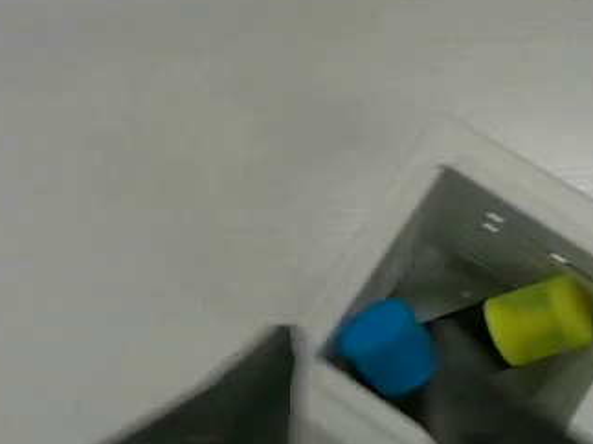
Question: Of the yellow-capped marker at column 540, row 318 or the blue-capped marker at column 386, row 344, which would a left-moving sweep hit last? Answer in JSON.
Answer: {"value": "the blue-capped marker"}

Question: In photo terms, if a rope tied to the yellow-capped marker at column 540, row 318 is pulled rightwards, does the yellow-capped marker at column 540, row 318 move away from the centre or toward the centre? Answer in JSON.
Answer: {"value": "away from the centre"}

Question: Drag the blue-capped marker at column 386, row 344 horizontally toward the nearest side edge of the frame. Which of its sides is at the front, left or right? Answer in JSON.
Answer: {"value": "right"}

